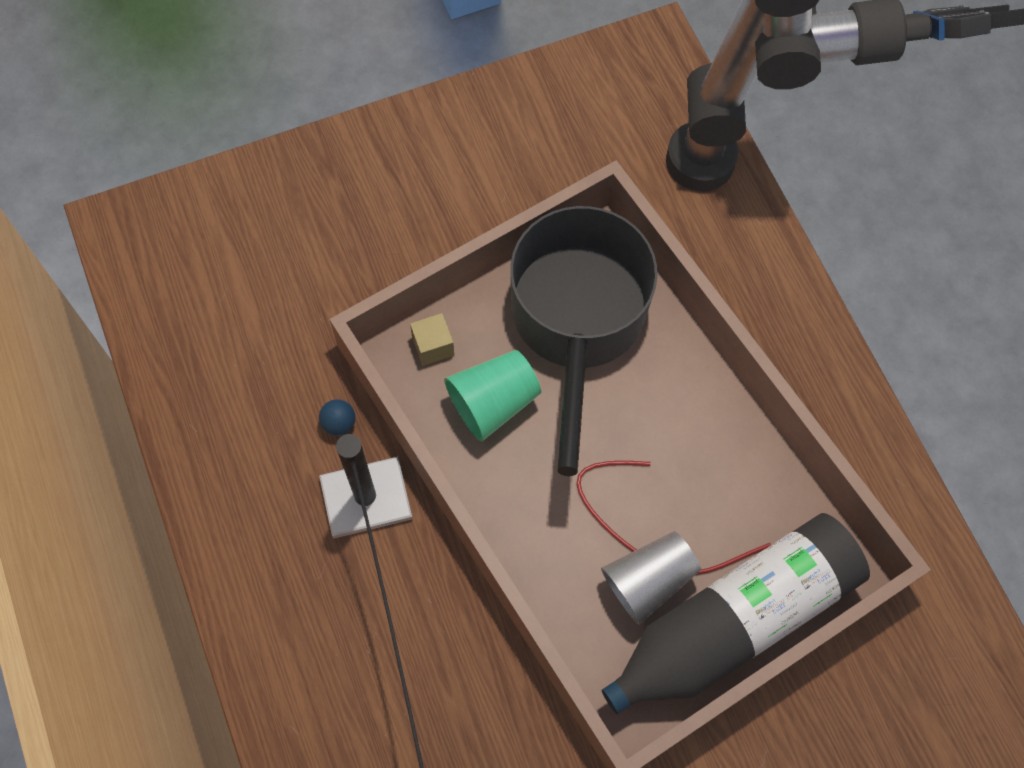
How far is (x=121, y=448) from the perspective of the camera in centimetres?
178.5

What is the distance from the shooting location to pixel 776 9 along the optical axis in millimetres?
1272

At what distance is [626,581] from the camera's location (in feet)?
4.38

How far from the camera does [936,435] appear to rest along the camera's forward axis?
7.961 ft

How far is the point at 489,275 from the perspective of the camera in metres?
1.55

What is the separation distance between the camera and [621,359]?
1.51m

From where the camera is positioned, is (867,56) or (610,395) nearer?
(867,56)

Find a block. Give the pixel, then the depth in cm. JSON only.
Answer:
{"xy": [432, 339], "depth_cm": 146.9}

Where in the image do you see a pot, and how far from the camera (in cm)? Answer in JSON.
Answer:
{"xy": [580, 294], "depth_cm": 153.4}

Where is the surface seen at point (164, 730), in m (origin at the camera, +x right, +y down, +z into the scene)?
(-0.382, 0.381, 1.376)

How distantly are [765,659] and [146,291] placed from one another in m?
0.85

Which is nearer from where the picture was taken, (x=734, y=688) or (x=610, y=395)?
(x=734, y=688)

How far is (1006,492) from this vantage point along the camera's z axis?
2.39m

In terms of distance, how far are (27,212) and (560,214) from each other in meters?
1.53

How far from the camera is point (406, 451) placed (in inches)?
56.99

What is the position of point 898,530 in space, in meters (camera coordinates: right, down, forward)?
(0.419, 0.159, 1.359)

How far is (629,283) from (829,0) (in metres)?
1.57

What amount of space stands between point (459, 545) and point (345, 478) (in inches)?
5.97
